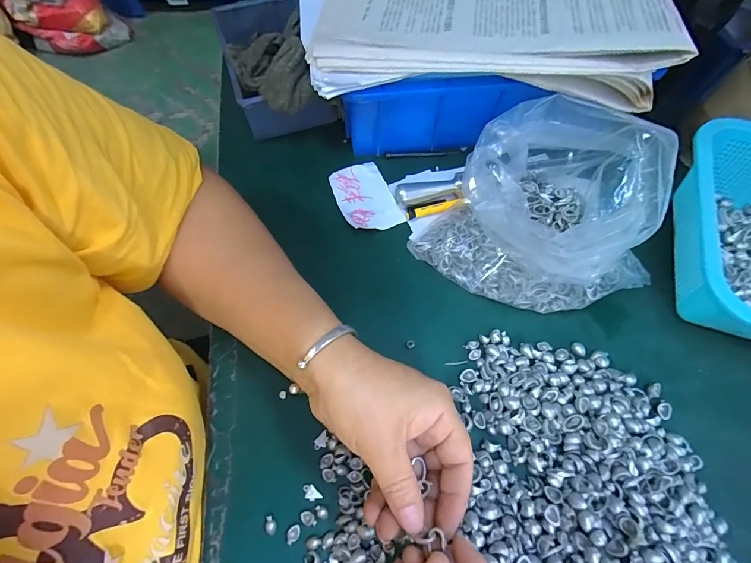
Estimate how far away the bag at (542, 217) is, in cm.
30.4
